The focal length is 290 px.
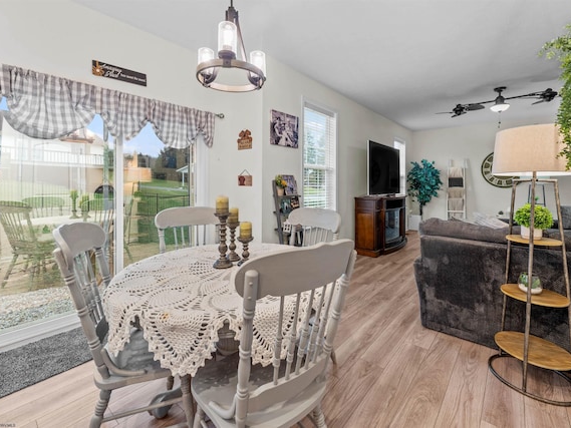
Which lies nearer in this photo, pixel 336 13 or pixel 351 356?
pixel 351 356

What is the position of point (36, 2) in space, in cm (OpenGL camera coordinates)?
(-184, 157, -219)

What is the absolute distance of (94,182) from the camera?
262cm

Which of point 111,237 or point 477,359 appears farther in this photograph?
point 111,237

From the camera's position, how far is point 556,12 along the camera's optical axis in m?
2.48

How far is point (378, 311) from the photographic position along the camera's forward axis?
108 inches

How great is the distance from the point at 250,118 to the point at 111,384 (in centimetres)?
287

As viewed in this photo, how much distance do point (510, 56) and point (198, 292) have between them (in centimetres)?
423

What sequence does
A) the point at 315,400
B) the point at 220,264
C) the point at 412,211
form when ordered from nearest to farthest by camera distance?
1. the point at 315,400
2. the point at 220,264
3. the point at 412,211

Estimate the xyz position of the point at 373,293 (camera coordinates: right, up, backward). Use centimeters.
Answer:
(100, -90, -324)

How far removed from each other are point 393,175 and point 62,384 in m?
5.69

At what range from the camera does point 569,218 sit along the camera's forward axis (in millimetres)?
2487

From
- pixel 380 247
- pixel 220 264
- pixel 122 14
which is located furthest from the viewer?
pixel 380 247

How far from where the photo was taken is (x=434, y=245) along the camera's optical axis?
2.29 metres

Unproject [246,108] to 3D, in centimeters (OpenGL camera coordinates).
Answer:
(-46, 124, -340)

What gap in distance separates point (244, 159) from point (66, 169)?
5.52 feet

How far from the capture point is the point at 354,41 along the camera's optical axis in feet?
9.89

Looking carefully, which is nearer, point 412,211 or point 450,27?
point 450,27

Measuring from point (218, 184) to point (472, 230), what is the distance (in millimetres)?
2596

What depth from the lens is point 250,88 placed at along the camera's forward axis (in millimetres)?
1907

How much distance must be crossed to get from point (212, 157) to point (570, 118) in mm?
2992

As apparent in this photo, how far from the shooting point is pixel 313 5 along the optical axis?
2.42 metres

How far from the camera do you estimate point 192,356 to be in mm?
948
